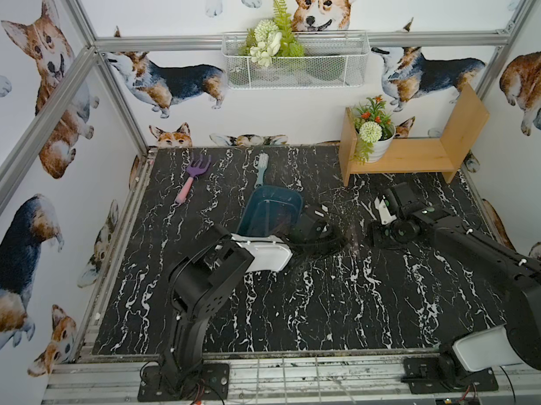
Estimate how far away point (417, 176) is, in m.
1.151
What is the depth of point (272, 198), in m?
1.092
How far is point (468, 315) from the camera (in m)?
0.853
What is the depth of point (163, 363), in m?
0.650
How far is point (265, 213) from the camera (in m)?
1.038
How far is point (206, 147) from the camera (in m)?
1.255
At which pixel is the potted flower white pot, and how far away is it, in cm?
(374, 129), 95.8 cm
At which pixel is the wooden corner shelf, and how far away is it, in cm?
(445, 154), 111.6 cm
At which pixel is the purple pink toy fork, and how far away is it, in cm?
(193, 170), 117.1 cm
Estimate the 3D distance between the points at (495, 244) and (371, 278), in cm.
43.1
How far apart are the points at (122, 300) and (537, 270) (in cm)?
91.9
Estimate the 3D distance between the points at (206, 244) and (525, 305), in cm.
46.8
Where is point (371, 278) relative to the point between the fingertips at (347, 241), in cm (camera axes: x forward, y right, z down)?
-1.6, 6.3, 9.9
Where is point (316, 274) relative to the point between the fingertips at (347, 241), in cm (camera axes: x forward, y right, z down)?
-0.4, -8.9, 9.3
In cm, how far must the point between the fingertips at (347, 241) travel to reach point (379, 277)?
13.2
